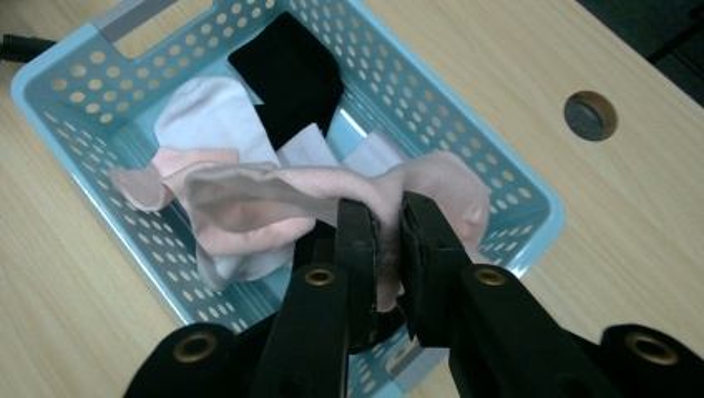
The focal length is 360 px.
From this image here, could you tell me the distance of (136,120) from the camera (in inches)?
12.04

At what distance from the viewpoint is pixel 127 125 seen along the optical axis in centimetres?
30.4

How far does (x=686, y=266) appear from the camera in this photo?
296mm

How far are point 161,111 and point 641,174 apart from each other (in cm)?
41.9

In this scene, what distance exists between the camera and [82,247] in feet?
0.932

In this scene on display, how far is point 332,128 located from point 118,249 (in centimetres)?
19.8

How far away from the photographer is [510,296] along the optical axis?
0.065 metres

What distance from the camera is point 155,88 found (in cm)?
29.6

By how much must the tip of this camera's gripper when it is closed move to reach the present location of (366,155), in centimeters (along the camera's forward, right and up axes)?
(18.7, 0.3, 4.3)

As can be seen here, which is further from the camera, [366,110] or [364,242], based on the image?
[366,110]

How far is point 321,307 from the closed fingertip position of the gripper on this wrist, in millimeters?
53

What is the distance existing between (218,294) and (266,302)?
0.039 metres

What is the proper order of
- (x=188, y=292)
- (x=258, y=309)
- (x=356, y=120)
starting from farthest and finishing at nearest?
(x=356, y=120) > (x=258, y=309) > (x=188, y=292)

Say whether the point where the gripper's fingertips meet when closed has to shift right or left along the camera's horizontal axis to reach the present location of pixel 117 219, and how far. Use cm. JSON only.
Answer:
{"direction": "left", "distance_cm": 14.5}

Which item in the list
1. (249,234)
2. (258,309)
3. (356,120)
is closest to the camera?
(249,234)

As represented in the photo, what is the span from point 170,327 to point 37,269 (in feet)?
0.381

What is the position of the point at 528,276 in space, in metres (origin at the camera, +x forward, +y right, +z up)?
(0.290, 0.143, -0.063)

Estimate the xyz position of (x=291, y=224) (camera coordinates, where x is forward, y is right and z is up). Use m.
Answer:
(0.251, -0.042, -0.018)

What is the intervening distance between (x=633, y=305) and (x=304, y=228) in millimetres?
270

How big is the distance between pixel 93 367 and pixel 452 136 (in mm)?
312

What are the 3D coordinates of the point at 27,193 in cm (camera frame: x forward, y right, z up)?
(29.2, -26.4, 0.4)

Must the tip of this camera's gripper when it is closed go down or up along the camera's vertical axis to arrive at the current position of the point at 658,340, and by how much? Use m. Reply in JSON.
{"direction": "down", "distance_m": 0.016}

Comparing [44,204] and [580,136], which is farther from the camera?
[580,136]

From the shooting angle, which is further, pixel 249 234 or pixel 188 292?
pixel 249 234

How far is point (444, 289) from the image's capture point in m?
0.077

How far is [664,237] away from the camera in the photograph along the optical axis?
0.985ft

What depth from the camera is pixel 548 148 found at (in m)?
0.314
